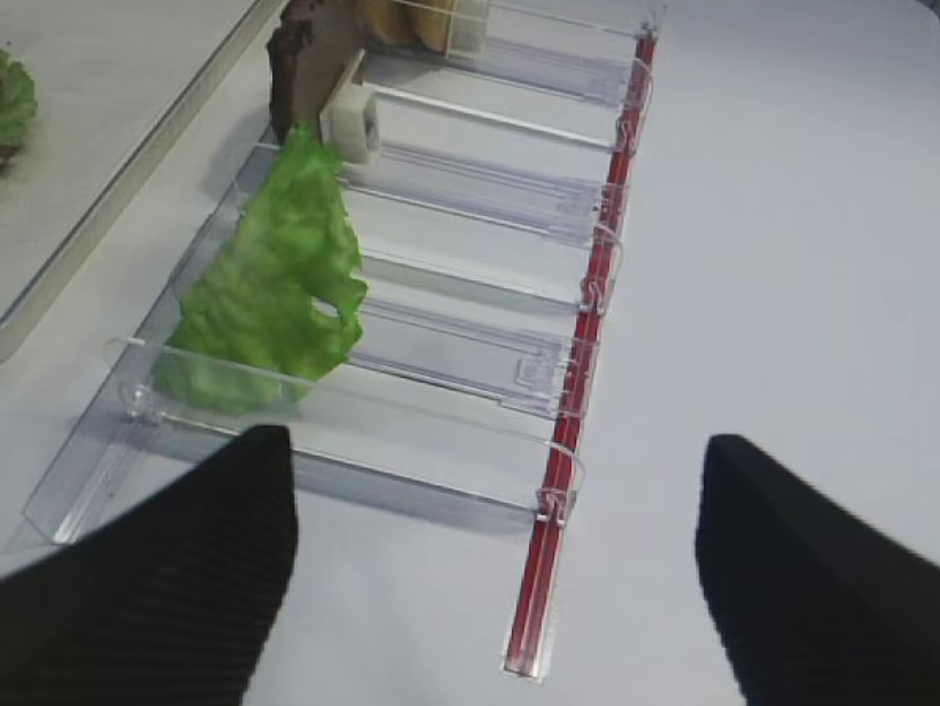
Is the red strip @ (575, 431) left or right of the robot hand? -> right
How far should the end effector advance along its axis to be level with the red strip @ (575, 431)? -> approximately 177 millimeters
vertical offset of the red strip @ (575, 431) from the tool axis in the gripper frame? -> down 98 millimeters
